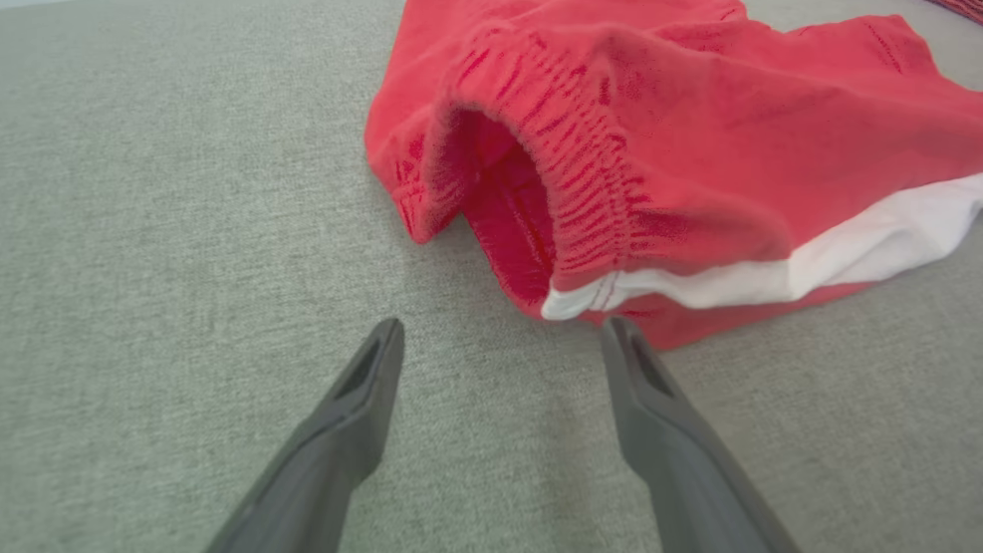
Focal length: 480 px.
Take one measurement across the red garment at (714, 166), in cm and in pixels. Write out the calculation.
Actual size ≈ 22.3 cm
Edges: (386, 76), (963, 234)
Size in pixels = √((963 − 386)² + (234 − 76)²) = 598 px
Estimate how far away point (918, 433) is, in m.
0.139
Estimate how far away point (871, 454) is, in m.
0.134
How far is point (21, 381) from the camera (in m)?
0.123
